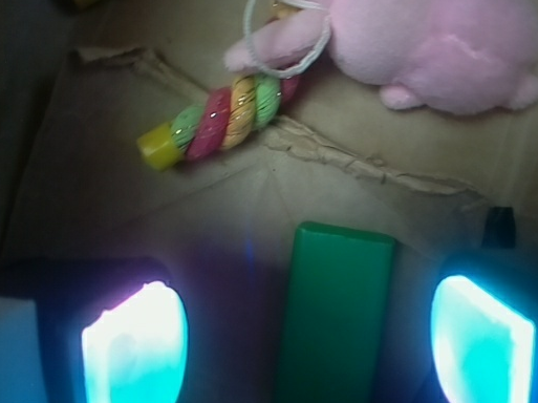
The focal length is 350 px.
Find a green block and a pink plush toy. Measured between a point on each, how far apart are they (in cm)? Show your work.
Green block: pixel (340, 266), depth ≈ 12.1 cm
Pink plush toy: pixel (440, 34), depth ≈ 10.8 cm
Difference across the image ≈ 8.3 cm
Depth difference = 12.1 - 10.8 = 1.3 cm
Distance = sqrt(difference across the image^2 + depth difference^2) = sqrt(8.3^2 + 1.3^2) = 8.4 cm
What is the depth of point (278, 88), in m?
0.120
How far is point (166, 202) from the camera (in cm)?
13.8
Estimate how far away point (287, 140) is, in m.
0.137
